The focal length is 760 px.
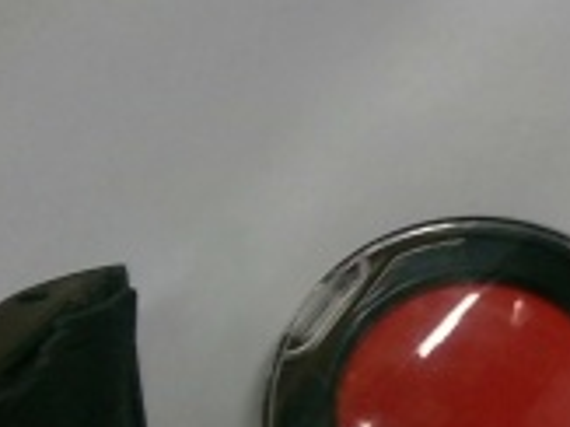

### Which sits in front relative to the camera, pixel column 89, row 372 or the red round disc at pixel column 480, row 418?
Pixel column 89, row 372.

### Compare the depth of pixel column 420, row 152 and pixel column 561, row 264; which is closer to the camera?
Pixel column 561, row 264.

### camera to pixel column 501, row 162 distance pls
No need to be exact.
136 millimeters.

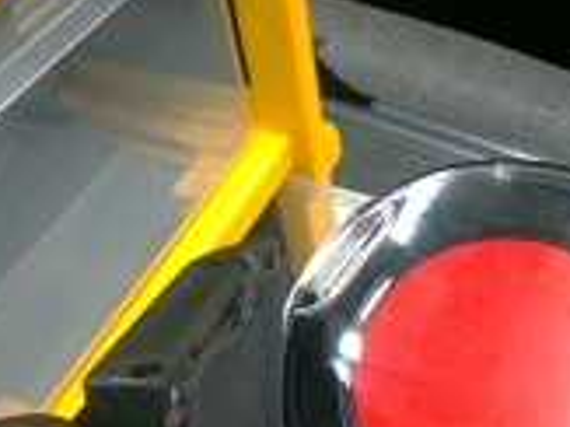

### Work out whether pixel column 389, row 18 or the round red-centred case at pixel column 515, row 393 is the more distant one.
Pixel column 389, row 18.

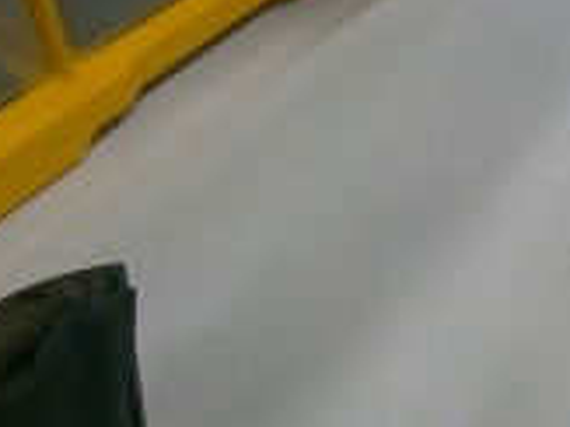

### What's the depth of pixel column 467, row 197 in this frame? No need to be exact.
273 millimeters.

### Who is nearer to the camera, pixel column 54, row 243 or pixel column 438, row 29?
Pixel column 54, row 243.

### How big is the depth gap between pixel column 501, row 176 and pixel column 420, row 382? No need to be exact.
55 millimeters.

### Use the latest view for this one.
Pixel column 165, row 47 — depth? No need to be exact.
297 millimeters.

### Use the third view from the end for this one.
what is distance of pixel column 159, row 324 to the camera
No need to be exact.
131 millimeters.

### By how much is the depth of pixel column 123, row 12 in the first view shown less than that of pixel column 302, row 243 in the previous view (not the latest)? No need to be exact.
66 millimeters.

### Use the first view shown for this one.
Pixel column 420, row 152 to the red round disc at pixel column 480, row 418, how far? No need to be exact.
55 millimeters.

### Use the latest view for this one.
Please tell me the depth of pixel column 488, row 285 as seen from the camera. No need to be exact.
248 millimeters.

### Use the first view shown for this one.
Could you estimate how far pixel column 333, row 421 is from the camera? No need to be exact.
107 millimeters.

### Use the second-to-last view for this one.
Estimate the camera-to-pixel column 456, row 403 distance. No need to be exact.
80 millimeters.

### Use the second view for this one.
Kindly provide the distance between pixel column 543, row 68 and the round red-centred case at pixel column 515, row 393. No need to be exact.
1399 millimeters.

